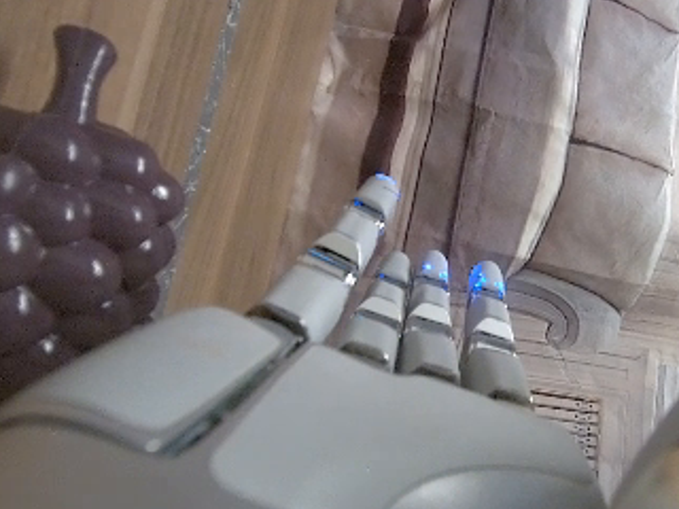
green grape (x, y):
green grape not visible
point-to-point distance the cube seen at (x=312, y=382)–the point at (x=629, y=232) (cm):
cube not found
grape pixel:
(x=18, y=259)
